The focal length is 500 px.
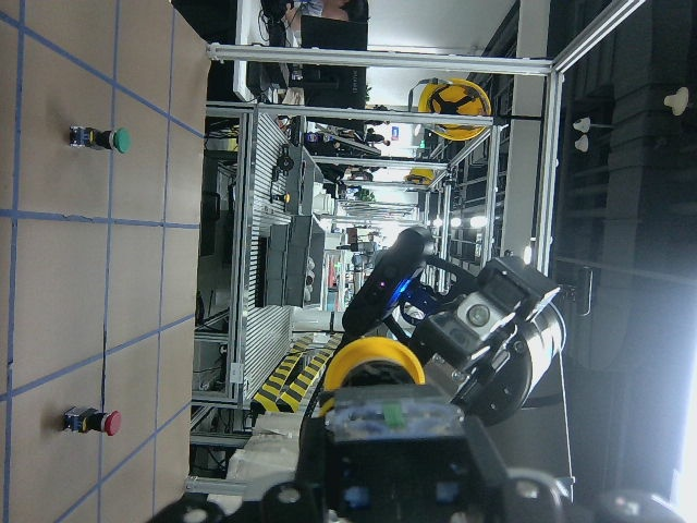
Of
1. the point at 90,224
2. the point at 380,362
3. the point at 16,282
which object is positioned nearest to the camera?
the point at 380,362

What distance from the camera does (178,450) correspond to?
51.45 inches

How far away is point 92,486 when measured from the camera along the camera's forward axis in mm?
890

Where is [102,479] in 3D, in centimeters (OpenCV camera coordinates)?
(-45.8, 39.9, 92.8)

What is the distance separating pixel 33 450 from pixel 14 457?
0.04 m

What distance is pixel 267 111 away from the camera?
1993 mm

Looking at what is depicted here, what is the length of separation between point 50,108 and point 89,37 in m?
0.16

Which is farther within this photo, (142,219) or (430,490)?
(142,219)

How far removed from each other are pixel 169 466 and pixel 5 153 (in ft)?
2.94

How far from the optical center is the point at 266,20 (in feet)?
7.24

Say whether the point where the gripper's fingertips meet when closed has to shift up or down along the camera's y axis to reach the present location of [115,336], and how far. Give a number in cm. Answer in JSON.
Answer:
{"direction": "down", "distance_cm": 7.8}

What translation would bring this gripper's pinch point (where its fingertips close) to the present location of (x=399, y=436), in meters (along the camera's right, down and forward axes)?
(0.000, -0.012, -0.027)

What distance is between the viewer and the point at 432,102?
203.6 centimetres

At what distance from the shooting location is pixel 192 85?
4.079 feet

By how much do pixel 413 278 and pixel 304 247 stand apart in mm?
1857

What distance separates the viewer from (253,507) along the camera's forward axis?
0.391ft

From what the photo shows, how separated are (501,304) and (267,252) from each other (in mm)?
1952

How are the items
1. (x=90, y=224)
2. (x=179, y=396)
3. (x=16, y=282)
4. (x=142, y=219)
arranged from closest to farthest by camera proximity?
(x=16, y=282) < (x=90, y=224) < (x=142, y=219) < (x=179, y=396)

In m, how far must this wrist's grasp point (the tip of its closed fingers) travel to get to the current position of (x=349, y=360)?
0.05

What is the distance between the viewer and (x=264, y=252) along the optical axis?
217.8cm

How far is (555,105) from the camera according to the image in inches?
52.83

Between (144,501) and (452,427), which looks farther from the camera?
(144,501)

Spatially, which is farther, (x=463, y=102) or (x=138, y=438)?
(x=463, y=102)

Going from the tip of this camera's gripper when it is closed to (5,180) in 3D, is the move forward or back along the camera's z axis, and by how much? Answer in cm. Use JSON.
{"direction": "forward", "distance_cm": 47.3}

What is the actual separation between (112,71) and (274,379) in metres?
1.76

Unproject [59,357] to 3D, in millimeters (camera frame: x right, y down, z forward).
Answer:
(-448, 144, 772)

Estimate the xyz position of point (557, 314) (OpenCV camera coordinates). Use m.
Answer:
(0.163, 0.040, 0.400)
